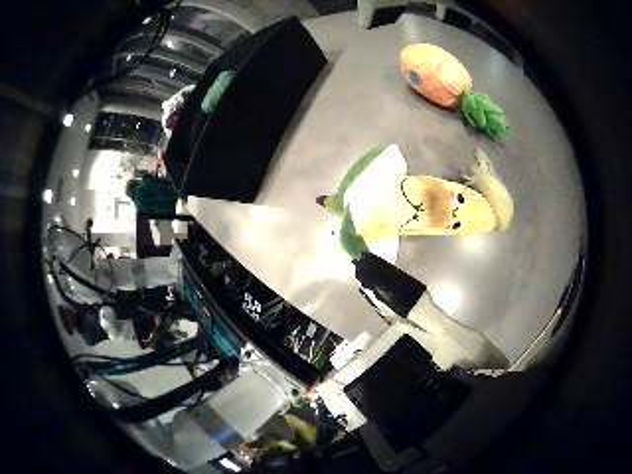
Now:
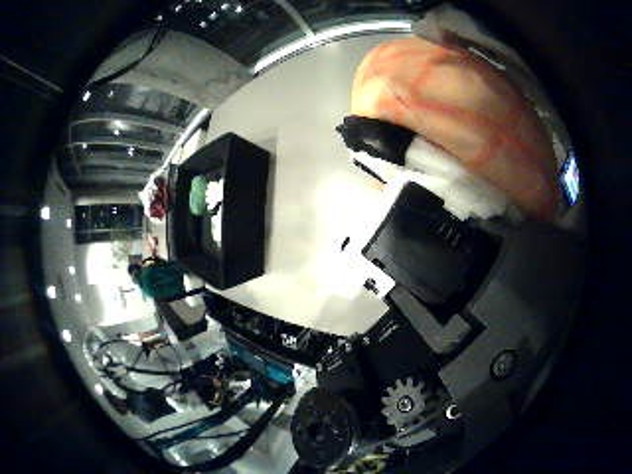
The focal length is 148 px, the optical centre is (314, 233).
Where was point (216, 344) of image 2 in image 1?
[169, 276]
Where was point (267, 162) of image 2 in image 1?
[319, 70]
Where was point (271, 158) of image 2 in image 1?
[327, 67]
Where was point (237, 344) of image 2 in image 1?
[191, 285]
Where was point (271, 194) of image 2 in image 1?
[310, 101]
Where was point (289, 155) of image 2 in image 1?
[353, 68]
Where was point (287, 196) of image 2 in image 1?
[332, 106]
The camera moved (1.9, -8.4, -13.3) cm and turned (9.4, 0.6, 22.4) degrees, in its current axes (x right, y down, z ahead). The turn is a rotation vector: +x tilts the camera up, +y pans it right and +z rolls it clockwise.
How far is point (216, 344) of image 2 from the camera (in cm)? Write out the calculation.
Same point in image 1: (169, 276)
Lens distortion: too large to triangulate
Depth by eye ~ 43.2 cm
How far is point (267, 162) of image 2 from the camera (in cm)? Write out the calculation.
Same point in image 1: (319, 70)
Lens distortion: too large to triangulate
Depth by eye ~ 38.3 cm
